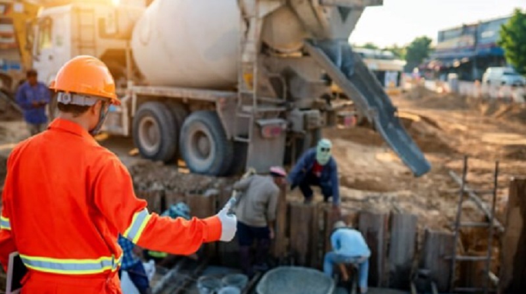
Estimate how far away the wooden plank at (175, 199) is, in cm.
553.5
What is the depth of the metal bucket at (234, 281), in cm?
484.8
